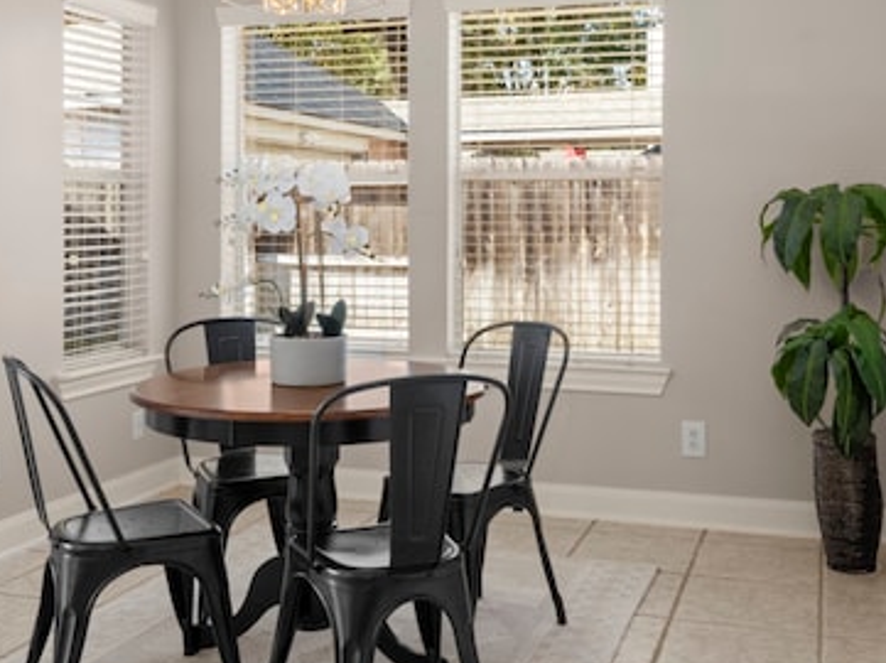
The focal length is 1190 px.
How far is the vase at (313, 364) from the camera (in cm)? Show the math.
Endpoints: (269, 361), (347, 361)
Real span ≈ 21.0 cm
Apparent span = 347 - 269 = 78 px
Depth = focal length × real span / apparent span = 1190 × 21.0 / 78 = 320.4 cm
